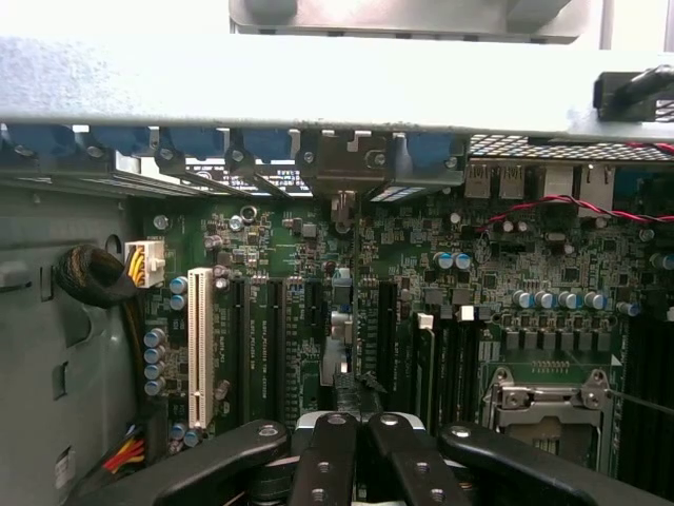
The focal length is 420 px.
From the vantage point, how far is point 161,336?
229 mm

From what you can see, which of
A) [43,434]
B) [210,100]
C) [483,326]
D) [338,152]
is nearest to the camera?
[210,100]

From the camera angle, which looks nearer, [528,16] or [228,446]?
[228,446]

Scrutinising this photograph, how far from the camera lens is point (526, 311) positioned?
23.3cm

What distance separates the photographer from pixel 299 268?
0.756ft

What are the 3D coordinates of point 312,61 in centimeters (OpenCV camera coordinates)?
(-0.4, -3.6, 7.6)

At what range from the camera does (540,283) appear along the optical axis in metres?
0.231

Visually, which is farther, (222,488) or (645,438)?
(645,438)

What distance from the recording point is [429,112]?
0.253 feet

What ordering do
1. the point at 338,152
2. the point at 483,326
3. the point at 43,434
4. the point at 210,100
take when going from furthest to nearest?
1. the point at 483,326
2. the point at 43,434
3. the point at 338,152
4. the point at 210,100

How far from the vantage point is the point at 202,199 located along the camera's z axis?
227 mm

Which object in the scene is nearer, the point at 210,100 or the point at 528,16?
the point at 210,100

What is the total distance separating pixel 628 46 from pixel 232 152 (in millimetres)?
258

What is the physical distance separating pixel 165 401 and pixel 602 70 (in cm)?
24.2

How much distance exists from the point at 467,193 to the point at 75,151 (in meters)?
0.171

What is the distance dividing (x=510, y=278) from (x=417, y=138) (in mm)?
153

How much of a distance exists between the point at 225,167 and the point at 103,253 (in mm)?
105

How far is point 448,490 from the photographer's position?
76mm

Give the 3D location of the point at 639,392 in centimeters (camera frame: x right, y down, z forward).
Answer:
(17.5, 7.8, 23.6)

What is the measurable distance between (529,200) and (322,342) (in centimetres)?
13.5

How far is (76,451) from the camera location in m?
0.185

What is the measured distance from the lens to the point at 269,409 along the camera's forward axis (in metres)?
0.234

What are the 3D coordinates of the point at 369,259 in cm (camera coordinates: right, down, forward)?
(1.8, 0.1, 23.0)
